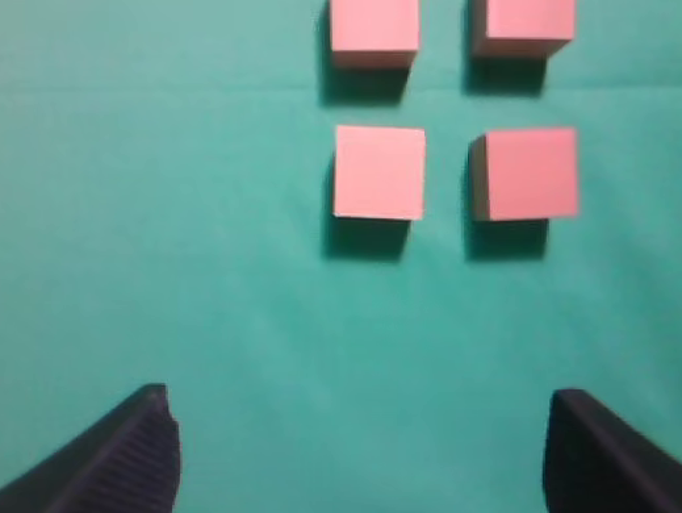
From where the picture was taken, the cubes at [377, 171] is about 0.217 m away.
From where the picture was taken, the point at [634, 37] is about 0.243 m away.
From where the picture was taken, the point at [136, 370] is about 0.256 m away.
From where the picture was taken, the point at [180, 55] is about 0.247 m away.
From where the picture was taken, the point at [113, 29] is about 0.247 m away.
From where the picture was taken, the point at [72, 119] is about 0.250 m away.
